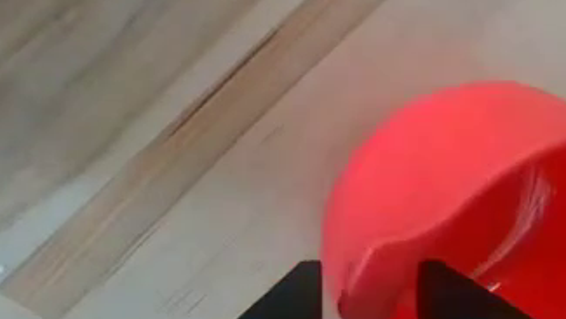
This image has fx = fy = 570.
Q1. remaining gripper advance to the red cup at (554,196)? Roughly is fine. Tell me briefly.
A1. 3 cm from the fingertips.

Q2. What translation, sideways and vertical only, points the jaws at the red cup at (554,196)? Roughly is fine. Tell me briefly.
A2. Move 5 cm to the right and 1 cm up.

